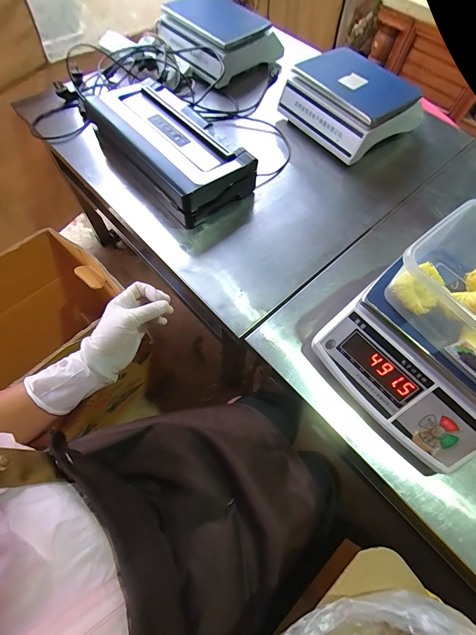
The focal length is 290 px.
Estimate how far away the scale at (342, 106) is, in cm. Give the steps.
Edges: (297, 63), (394, 135)
Physical size ~ 31.2 cm
Apparent size = sqrt((394 - 297)**2 + (135 - 63)**2) = 121 px
Distance from the camera = focal length * physical size / apparent size = 290 * 31.2 / 121 = 74.8 cm
